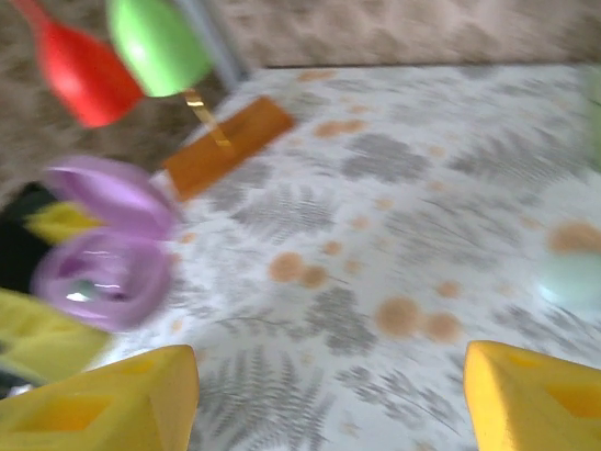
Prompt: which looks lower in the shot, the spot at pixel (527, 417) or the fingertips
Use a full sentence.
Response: In the shot, the spot at pixel (527, 417) appears lower than the fingertips.

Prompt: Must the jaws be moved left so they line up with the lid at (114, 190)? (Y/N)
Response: Y

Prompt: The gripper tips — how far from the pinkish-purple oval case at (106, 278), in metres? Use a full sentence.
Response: The straight-line distance between the gripper tips and the pinkish-purple oval case at (106, 278) is 0.111 m.

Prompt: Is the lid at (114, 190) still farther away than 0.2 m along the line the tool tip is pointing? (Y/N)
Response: N

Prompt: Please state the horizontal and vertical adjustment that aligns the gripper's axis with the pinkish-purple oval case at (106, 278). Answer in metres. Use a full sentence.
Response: To center the pinkish-purple oval case at (106, 278) on the tool axis, the gripper moves 0.085 m left and 0.025 m down.

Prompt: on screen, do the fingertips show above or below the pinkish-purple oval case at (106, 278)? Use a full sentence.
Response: In the image, the fingertips are below the pinkish-purple oval case at (106, 278).

